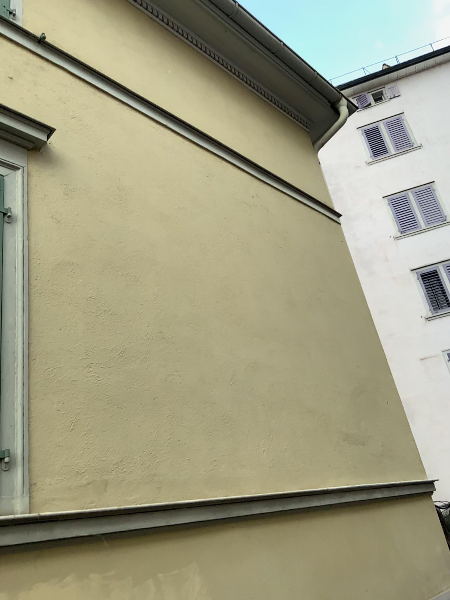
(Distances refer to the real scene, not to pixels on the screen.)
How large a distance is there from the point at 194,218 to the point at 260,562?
7.57ft

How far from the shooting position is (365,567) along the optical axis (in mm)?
3346

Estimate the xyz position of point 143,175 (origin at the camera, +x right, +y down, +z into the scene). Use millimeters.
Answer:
(-579, -857, 3502)

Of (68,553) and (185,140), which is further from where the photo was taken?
(185,140)

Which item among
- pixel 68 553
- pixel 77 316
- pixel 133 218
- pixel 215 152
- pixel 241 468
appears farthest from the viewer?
pixel 215 152

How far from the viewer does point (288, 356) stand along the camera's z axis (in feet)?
12.5

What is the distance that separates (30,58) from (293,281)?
101 inches

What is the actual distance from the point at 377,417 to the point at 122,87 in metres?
3.42

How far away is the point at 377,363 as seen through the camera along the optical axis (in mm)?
4801

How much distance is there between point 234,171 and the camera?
4.52 m

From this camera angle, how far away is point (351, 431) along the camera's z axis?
3.97 metres

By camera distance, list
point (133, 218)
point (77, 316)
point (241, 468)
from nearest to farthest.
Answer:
point (77, 316), point (241, 468), point (133, 218)

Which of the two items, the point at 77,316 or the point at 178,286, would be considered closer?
the point at 77,316

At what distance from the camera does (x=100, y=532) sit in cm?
213

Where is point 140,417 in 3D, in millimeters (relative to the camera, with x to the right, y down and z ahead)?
(-441, 615, 2594)

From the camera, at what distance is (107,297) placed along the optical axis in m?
2.79

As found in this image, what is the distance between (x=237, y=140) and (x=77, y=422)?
3.40m

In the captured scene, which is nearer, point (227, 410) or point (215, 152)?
point (227, 410)

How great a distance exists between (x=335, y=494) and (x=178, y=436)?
52.5 inches

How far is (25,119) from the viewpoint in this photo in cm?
280

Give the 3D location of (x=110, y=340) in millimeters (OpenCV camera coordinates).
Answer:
(-617, 221, 2672)

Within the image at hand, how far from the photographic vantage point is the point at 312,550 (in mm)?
3053

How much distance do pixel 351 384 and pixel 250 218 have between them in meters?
1.67
